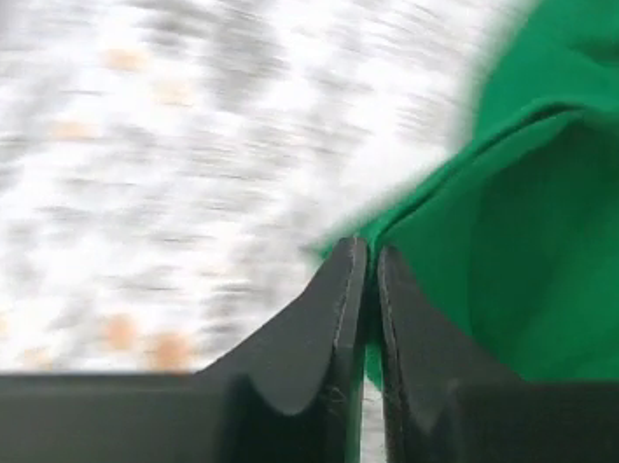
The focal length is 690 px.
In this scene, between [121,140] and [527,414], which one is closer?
[527,414]

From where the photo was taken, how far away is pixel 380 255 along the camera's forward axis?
0.134m

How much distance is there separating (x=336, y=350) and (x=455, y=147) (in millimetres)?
261

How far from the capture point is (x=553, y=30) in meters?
0.299

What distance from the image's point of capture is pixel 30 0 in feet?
1.550

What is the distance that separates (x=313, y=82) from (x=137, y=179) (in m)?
0.126

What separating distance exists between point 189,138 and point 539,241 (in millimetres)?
217

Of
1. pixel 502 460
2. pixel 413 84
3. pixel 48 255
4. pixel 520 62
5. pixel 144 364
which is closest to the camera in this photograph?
pixel 502 460

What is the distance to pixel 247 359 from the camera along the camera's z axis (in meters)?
0.087

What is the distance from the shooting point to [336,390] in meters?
0.077

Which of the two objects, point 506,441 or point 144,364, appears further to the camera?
point 144,364

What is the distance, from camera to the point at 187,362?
1.312ft

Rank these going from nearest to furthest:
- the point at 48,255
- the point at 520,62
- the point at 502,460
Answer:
the point at 502,460 < the point at 520,62 < the point at 48,255

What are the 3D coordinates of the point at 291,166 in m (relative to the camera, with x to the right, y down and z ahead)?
(-0.010, -0.036, 0.377)

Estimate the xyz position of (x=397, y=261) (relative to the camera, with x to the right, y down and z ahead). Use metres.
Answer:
(0.017, 0.006, 0.130)

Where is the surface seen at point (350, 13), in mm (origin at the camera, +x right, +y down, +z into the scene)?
(22, -119, 365)

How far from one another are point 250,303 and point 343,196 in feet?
0.258

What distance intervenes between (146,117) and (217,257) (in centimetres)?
10.0

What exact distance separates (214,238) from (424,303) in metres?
0.299

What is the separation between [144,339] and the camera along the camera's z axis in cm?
41.4

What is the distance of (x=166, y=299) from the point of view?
408mm

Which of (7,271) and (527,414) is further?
(7,271)

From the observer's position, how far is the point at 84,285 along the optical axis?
43.6 cm
